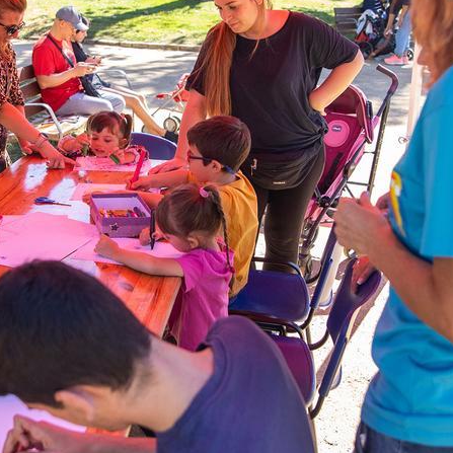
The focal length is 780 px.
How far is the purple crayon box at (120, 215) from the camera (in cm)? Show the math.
Endpoints: (91, 215), (151, 215)
True span ≈ 22.8 cm
Apparent span = 151 - 91 = 60 px
Distance = focal length · true span / apparent span = 780 · 22.8 / 60 = 296.4 cm
